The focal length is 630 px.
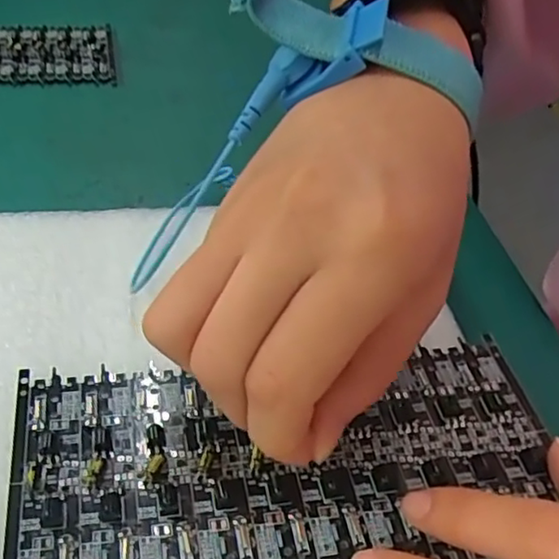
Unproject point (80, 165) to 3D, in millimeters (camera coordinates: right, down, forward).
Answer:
(-100, -57, 310)

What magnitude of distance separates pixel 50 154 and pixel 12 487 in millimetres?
194

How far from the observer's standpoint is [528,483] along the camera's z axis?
0.624 feet

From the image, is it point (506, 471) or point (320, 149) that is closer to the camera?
point (320, 149)

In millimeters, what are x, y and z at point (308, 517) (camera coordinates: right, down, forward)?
(8, 67, 173)

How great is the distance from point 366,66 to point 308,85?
1.8 centimetres

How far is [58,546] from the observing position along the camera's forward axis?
15.6cm

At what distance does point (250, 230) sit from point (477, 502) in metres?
0.089

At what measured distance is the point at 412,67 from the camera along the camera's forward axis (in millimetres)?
188

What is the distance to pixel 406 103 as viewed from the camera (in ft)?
0.603

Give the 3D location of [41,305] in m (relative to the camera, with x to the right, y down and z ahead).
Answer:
(-0.088, 0.009, 0.224)

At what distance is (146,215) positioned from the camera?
0.270 meters

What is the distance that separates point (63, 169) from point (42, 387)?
0.147 metres

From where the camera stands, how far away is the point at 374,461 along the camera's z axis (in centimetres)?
19.0

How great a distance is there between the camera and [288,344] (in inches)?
5.82

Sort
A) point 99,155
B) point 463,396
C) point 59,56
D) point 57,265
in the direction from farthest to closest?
1. point 59,56
2. point 99,155
3. point 57,265
4. point 463,396

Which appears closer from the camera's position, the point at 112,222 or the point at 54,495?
the point at 54,495

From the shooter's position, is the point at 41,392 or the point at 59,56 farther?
the point at 59,56

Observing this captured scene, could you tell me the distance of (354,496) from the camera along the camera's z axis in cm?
18.0

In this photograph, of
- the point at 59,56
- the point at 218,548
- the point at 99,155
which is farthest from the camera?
the point at 59,56

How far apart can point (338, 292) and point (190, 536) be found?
79mm

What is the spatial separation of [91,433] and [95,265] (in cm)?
8.2

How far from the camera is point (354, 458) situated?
0.621ft
